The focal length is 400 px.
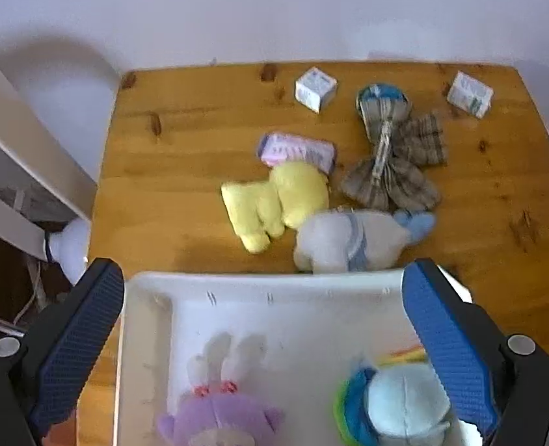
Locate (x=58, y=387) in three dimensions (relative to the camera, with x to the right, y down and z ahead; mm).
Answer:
(-46, 38, 74)

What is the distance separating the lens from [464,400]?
0.08 m

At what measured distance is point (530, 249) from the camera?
42.9 cm

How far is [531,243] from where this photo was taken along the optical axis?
1.417ft

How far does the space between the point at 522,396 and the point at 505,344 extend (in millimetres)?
17

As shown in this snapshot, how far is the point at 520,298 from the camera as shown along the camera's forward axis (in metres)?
0.41

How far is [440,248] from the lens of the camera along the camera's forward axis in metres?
0.45

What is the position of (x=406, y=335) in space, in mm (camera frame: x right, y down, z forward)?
(149, 132, 427)

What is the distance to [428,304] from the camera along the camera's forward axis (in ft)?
0.33

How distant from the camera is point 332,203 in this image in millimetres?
478

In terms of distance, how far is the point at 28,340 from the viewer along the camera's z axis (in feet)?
0.25

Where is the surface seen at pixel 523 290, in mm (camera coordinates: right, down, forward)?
(297, 93, 411)

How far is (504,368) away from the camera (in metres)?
0.07
